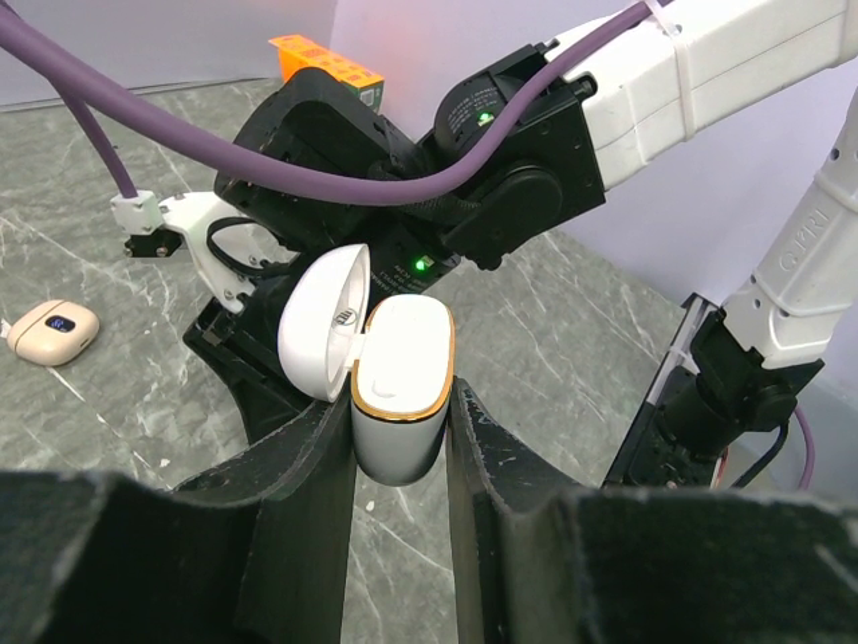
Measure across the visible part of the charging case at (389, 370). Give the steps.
Physical span: about 4.9 cm
Edges: (307, 269), (441, 433)
Span in the image = sqrt((441 - 307)^2 + (433 - 269)^2) = 212 px
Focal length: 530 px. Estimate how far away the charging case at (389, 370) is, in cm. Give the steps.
Distance = focal length * physical span / span in the image = 530 * 4.9 / 212 = 12.2 cm
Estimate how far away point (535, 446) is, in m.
0.457
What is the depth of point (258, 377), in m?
0.300
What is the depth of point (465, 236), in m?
0.232
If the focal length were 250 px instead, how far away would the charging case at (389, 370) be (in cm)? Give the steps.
Distance = focal length * physical span / span in the image = 250 * 4.9 / 212 = 5.8 cm
